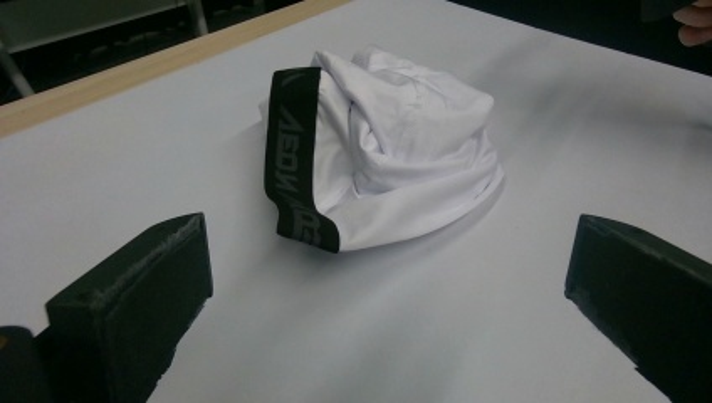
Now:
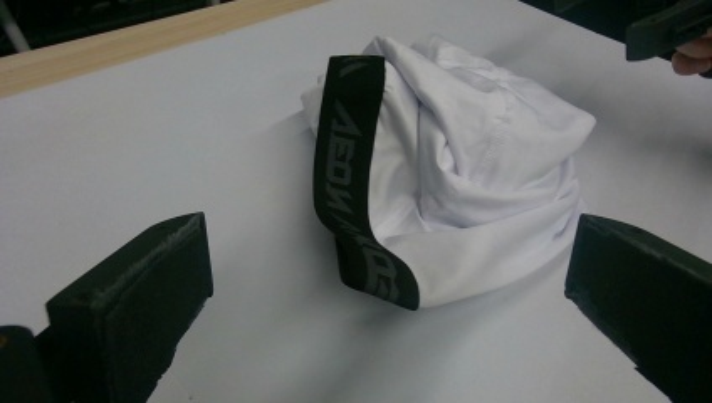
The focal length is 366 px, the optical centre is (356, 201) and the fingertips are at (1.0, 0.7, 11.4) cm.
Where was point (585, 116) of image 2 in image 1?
[485, 96]
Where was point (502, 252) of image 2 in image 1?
[418, 209]
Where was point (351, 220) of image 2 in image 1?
[296, 196]
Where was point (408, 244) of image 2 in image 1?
[341, 209]
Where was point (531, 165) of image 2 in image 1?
[442, 139]
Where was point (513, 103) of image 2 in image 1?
[423, 92]
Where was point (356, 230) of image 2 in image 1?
[299, 203]
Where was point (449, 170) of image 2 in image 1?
[373, 150]
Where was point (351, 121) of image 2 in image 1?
[295, 120]
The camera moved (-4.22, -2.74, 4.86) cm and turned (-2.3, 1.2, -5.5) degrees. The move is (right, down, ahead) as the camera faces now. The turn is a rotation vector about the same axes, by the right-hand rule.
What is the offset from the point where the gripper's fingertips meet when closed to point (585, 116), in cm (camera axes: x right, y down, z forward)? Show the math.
In image 1: (485, 96)
Lens distortion: small
With the camera's turn undone = (485, 96) rotated by (2.3, -1.2, 5.5) degrees = (488, 93)
Disparity in x = 488 - 585 = -97 px
Pixels from centre = 488 - 356 = 132 px
Depth = (focal length · move right - pixels from centre · move ahead) / disparity = (366 · (-4.22) - 132 · 4.86) / (-97) = (-1544.52 - 641.52) / (-97) = -2186.04 / (-97) = 22.5 cm
Right of the camera = (x - centre x) · depth / focal length = (585 - 356) · 22.5 / 366 = 14.1 cm
Down from the camera = (y - centre y) · depth / focal length = (116 - 201) · 22.5 / 366 = -5.2 cm
From the fingertips = (right, down, depth) - fingertips = (14.1, -5.2, 22.5) - (1.0, 0.7, 11.4) = (13.1, -5.9, 11.1) cm
Would the fingertips close on that exact spot? no
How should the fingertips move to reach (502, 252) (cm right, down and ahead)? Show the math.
In image 1: (418, 209)
Lens distortion: small
With the camera's turn undone = (418, 209) rotated by (2.3, -1.2, 5.5) degrees = (410, 200)
Disparity in x = 410 - 502 = -92 px
Pixels from centre = 410 - 356 = 54 px
Depth = (focal length · move right - pixels from centre · move ahead) / disparity = (366 · (-4.22) - 54 · 4.86) / (-92) = (-1544.52 - 262.44) / (-92) = -1806.96 / (-92) = 19.6 cm
Right of the camera = (x - centre x) · depth / focal length = (502 - 356) · 19.6 / 366 = 7.8 cm
Down from the camera = (y - centre y) · depth / focal length = (252 - 201) · 19.6 / 366 = 2.7 cm
From the fingertips = (right, down, depth) - fingertips = (7.8, 2.7, 19.6) - (1.0, 0.7, 11.4) = (6.8, 2.0, 8.2) cm
Would the fingertips close on that exact spot? no
